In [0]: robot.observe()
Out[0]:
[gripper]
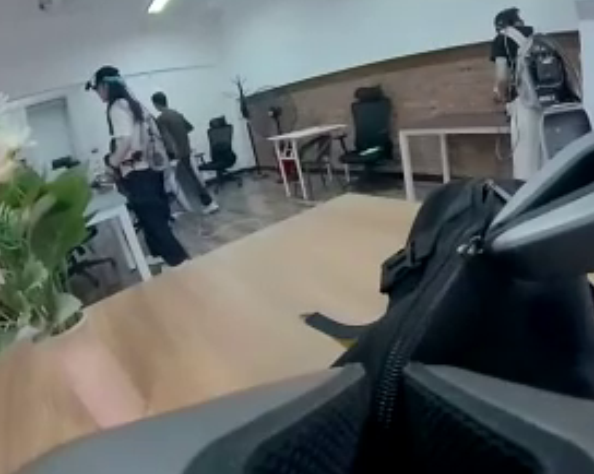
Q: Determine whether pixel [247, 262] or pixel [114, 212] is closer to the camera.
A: Pixel [247, 262]
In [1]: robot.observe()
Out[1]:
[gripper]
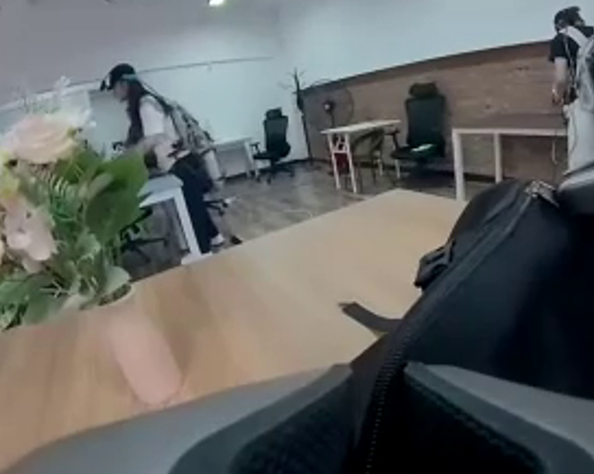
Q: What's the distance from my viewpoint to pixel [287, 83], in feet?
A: 17.7 feet
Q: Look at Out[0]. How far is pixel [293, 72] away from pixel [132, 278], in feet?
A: 10.3 feet
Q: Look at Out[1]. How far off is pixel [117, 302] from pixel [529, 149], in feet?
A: 10.6 feet
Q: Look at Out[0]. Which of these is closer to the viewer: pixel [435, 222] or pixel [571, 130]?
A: Pixel [435, 222]
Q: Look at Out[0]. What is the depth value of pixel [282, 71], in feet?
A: 14.1 feet
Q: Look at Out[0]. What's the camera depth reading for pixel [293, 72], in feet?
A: 13.6 feet
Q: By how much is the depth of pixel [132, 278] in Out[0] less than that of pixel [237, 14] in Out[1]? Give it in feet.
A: 6.8 feet
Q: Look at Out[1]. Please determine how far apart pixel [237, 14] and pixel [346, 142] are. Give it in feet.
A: 10.9 feet
